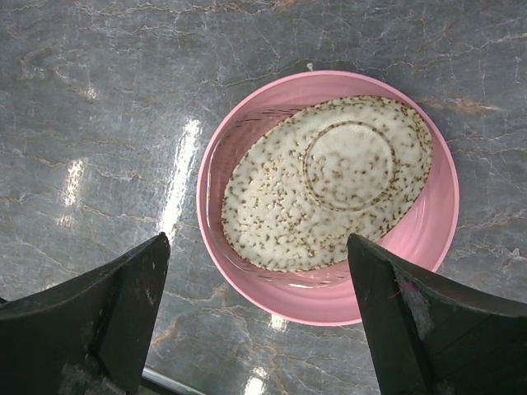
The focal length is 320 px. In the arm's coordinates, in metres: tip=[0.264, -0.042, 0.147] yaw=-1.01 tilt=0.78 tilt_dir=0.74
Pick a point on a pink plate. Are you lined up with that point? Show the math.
Pink plate: at (420, 239)
Spot straight below the gripper: (283, 210)
Error right in the image: about 0.108 m
Error up in the image: about -0.023 m
Image right, in the arm's axes = (cos(yaw), sin(yaw)) = (cos(-1.01), sin(-1.01)) = (0.532, -0.847)
Image up, in the arm's axes = (-sin(yaw), cos(yaw)) = (0.847, 0.532)
Move = error right * image right + error up * image up = 0.108 * (0.532, -0.847) + (-0.023) * (0.847, 0.532) = (0.038, -0.104) m
Target = tip + move = (0.264, -0.042) + (0.038, -0.104) = (0.302, -0.146) m
Distance to move = sqrt(0.038^2 + (-0.104)^2) = 0.111 m
Lined up (within 0.02 m)? 0.111 >= 0.02, so no
